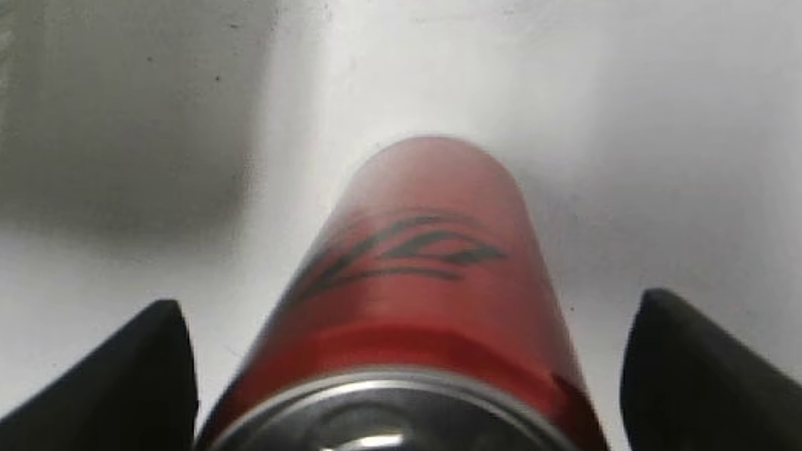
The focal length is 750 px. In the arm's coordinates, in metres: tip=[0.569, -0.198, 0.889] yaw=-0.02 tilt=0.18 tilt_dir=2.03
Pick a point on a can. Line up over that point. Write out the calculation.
Can: pixel (416, 259)
Spot straight below the gripper: (411, 358)
Offset right in the image ≈ 0.001 m
Offset up in the image ≈ 0.017 m
Image right, in the arm's axes = (cos(yaw), sin(yaw)) = (cos(-0.02), sin(-0.02)) = (1.000, -0.020)
Image up, in the arm's axes = (-sin(yaw), cos(yaw)) = (0.020, 1.000)
Move = offset right × image right + offset up × image up = 0.001 × (1.000, -0.020) + 0.017 × (0.020, 1.000) = (0.001, 0.017) m
New position = tip + move = (0.569, -0.198) + (0.001, 0.017) = (0.570, -0.181) m
Length of the move = √(0.001² + 0.017²) = 0.017 m
Lined up before moving (within 0.02 m)? 0.017 < 0.02, so yes
